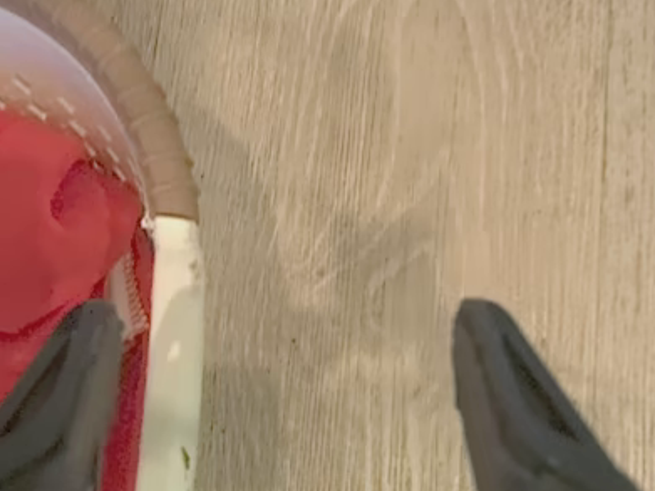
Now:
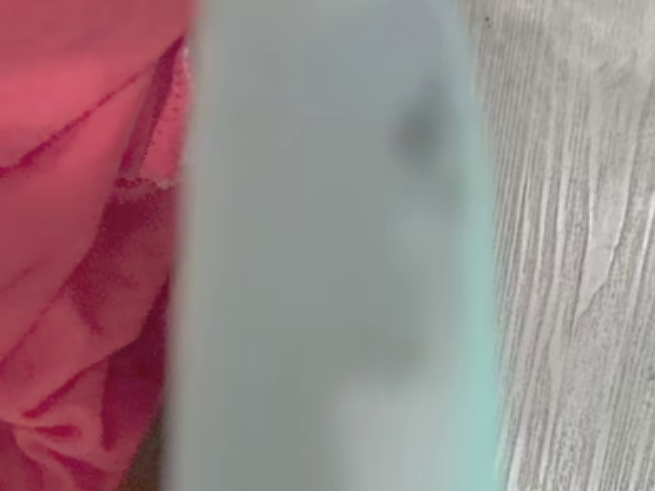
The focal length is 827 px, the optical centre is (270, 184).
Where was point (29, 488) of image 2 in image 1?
out of view
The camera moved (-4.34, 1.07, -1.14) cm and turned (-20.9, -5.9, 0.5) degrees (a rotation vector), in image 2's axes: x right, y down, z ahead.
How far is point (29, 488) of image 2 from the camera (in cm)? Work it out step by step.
Match in image 1: out of view, so can't triangulate
Depth ≈ 14.5 cm
